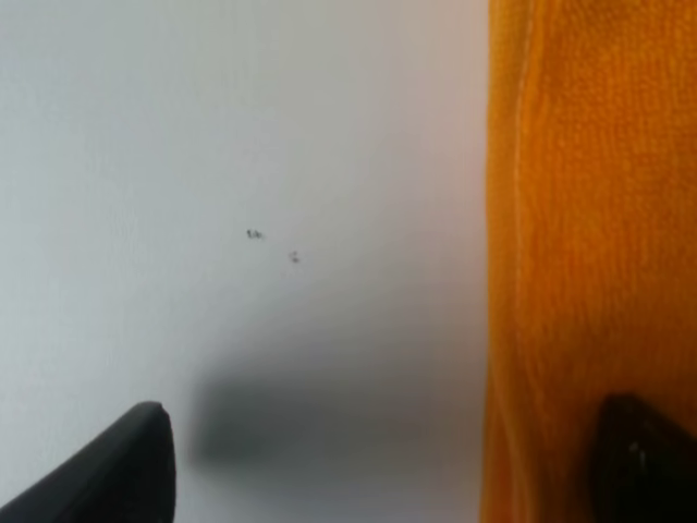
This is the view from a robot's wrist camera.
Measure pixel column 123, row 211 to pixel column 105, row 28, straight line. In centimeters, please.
3.3

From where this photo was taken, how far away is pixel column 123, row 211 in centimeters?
12.4

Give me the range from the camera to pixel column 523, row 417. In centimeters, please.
11.5

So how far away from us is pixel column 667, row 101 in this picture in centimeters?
11.2

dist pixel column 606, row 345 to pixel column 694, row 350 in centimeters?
1.5

